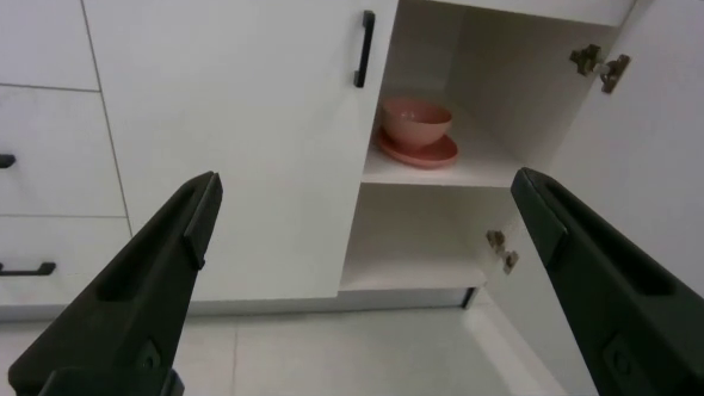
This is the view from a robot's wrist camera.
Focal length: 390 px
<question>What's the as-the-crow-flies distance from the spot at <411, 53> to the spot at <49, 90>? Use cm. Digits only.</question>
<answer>82.1</answer>
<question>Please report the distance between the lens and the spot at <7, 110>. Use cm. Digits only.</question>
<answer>50.4</answer>
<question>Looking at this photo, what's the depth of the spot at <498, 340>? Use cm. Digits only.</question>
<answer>92.2</answer>
